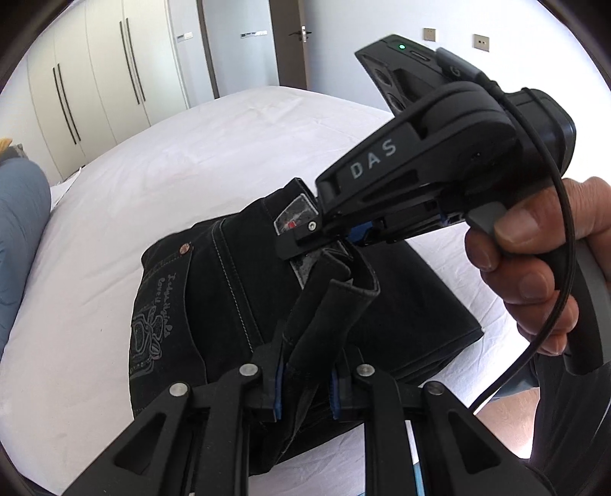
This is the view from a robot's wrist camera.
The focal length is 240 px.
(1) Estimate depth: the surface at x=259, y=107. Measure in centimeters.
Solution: about 75.8 centimeters
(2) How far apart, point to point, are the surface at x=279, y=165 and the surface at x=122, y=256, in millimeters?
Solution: about 325 millimeters
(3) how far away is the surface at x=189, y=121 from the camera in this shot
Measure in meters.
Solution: about 0.818 meters
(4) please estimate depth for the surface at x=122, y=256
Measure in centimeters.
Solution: about 29.7 centimeters
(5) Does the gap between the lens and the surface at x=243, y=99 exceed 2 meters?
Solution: no
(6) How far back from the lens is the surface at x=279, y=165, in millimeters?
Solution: about 415 millimeters
